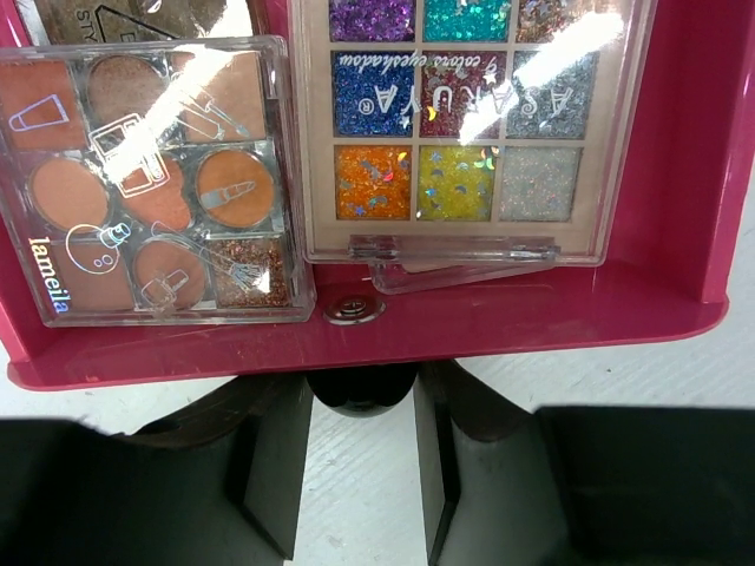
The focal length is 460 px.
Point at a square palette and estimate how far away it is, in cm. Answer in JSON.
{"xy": [148, 182], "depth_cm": 10.6}
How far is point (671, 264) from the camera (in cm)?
10.9
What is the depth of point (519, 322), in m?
0.106
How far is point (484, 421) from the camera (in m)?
0.074
